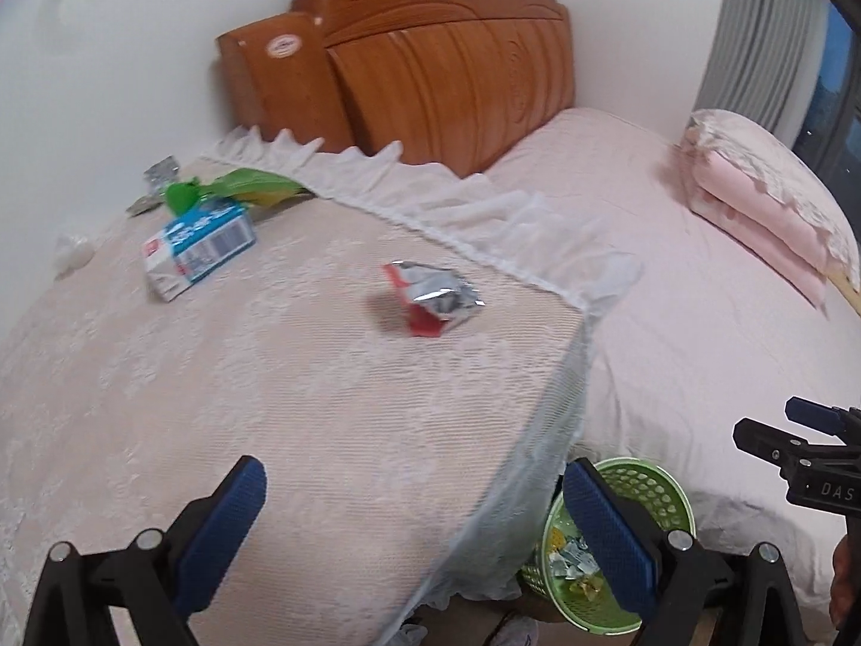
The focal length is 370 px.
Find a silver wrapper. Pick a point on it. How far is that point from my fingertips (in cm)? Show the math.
Where the fingertips would meet: at (413, 460), depth ≈ 13.1 cm
Silver wrapper: at (435, 288), depth ≈ 22.4 cm
Forward = object depth − fingertip depth = 22.4 − 13.1 = 9.3 cm
Right of the fingertips ≈ 1.3 cm
Down from the fingertips ≈ -8.1 cm
Total distance = √(forward² + right² + down²) = √(9.3² + 1.3² + (-8.1)²) = 12.4 cm
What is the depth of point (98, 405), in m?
0.23
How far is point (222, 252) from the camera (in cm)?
29.3
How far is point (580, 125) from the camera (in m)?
1.11
